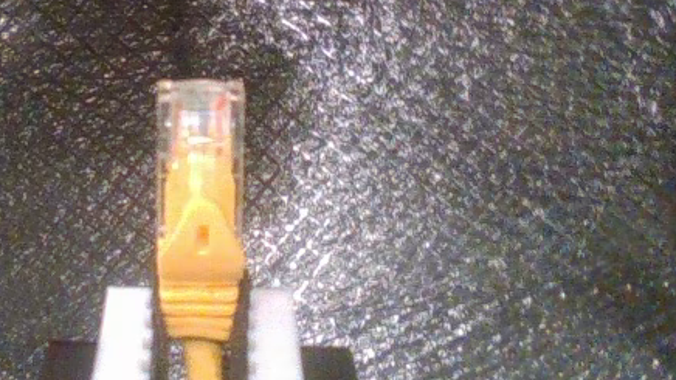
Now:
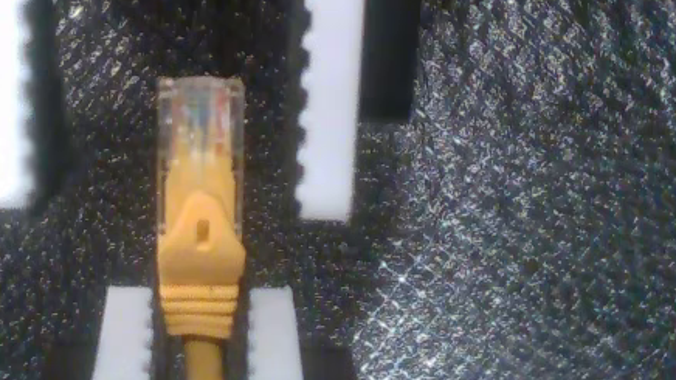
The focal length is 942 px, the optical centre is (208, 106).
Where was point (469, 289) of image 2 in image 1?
[410, 166]
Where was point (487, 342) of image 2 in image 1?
[426, 215]
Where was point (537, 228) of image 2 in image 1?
[477, 108]
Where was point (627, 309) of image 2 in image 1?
[558, 183]
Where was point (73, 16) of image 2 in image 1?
out of view
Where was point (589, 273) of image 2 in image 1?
[525, 150]
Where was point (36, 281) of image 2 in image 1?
out of view
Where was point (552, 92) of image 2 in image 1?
out of view
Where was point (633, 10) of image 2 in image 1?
out of view
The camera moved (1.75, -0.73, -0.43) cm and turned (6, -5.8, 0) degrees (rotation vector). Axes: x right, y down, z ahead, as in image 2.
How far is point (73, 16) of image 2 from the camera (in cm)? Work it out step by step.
Match in image 1: out of view, so can't triangulate
Estimated depth ≈ 37.5 cm
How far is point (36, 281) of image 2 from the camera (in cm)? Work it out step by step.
Match in image 1: out of view, so can't triangulate
Estimated depth ≈ 37.2 cm
